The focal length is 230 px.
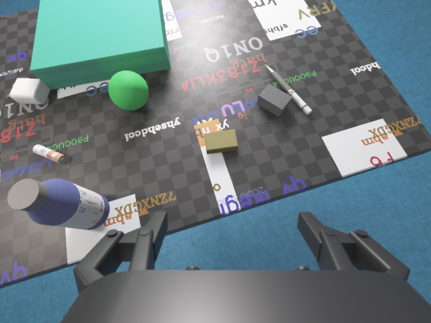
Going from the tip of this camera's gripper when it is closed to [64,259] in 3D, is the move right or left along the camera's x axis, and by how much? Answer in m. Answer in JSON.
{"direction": "left", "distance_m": 0.214}

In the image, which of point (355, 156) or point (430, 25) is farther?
point (430, 25)

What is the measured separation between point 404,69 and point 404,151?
1.512 meters

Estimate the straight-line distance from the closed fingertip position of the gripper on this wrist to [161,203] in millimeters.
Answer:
217

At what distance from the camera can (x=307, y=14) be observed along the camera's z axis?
44.4 cm

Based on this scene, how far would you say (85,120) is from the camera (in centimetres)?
38.2

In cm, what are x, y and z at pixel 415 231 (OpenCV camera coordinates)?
(95.6, 33.7, 108.4)

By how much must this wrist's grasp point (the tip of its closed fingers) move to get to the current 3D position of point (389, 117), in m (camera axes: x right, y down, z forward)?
(0.263, -0.102, 0.227)

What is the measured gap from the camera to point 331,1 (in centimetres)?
45.3

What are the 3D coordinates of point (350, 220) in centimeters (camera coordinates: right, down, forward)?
(66.5, 29.4, 111.5)

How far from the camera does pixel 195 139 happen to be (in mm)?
360

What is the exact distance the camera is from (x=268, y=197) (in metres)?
0.321

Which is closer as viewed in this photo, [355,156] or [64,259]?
[64,259]

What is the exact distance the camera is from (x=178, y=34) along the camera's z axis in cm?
44.2

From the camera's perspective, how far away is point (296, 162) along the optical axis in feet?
1.109

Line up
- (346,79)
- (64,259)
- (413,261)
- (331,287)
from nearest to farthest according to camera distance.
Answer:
1. (331,287)
2. (64,259)
3. (346,79)
4. (413,261)

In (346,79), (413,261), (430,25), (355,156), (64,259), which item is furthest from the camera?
(430,25)

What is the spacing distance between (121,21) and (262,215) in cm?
99.7

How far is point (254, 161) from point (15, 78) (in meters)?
0.466

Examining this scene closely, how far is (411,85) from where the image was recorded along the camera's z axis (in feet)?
4.497

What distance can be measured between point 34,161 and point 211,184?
0.286m

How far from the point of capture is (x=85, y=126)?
378mm

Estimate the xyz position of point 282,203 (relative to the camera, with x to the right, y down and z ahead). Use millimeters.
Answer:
(344, 216, 1161)

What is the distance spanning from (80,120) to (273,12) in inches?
16.39

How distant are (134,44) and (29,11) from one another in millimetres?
320

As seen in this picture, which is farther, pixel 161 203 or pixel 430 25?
pixel 430 25

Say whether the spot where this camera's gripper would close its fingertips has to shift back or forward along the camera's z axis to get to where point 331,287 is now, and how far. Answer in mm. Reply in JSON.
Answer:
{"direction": "back", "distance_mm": 71}
